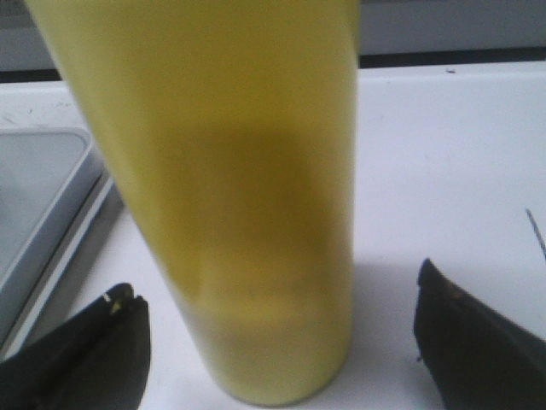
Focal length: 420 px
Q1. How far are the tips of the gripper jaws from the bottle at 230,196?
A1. Roughly 45 millimeters.

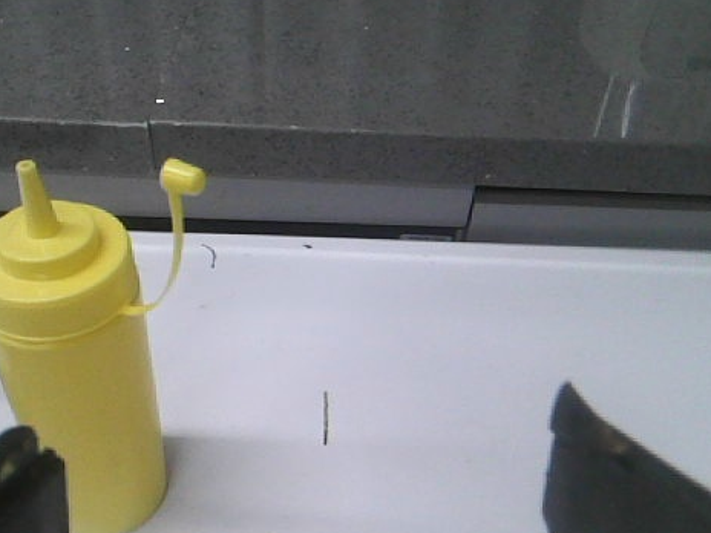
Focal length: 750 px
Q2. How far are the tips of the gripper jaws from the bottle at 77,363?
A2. Roughly 191 millimeters.

